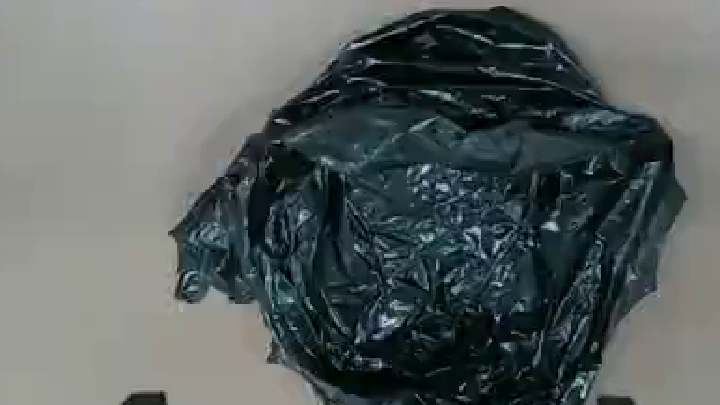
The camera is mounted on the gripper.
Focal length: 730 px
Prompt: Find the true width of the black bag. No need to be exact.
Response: 33 cm

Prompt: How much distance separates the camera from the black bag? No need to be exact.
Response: 60 cm

